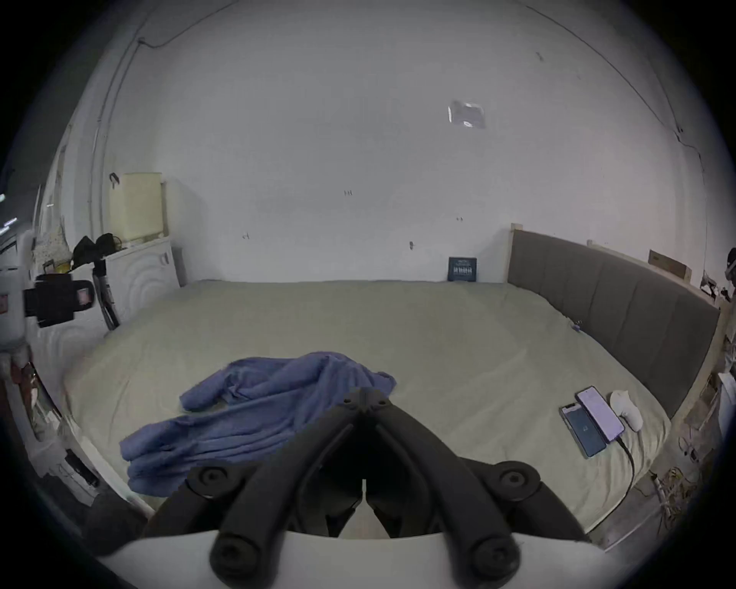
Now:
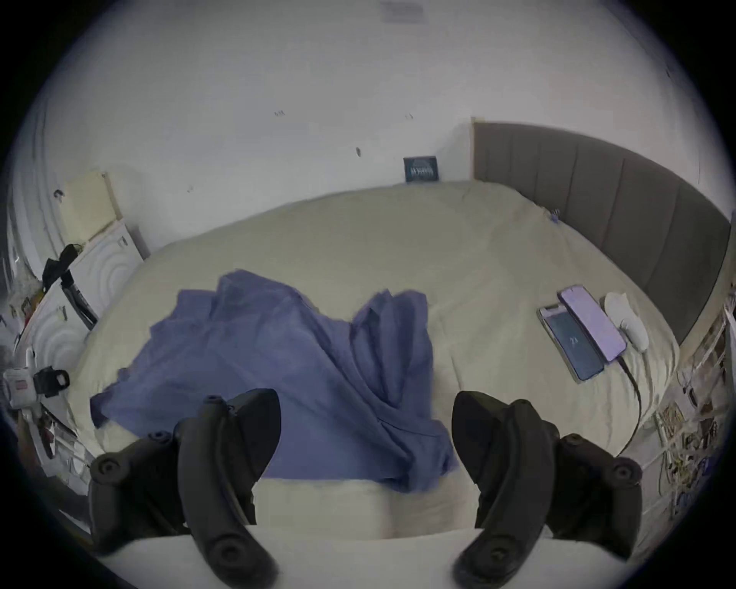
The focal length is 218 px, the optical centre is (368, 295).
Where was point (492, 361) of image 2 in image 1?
[528, 447]
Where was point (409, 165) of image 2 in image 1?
[452, 264]
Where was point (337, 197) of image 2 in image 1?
[387, 285]
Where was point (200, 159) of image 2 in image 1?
[263, 211]
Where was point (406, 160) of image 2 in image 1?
[451, 259]
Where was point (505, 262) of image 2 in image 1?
[538, 371]
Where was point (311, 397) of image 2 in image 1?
hidden
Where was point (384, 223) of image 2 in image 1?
[439, 325]
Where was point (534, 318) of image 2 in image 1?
[557, 415]
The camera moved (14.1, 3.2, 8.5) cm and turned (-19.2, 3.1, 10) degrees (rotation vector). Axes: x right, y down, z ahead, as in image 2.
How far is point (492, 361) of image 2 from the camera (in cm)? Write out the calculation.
Same point in image 1: (528, 447)
Lens distortion: too large to triangulate
Estimated depth ≈ 24.9 cm
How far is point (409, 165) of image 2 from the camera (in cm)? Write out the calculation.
Same point in image 1: (452, 264)
Lens distortion: too large to triangulate
Estimated depth ≈ 98.2 cm
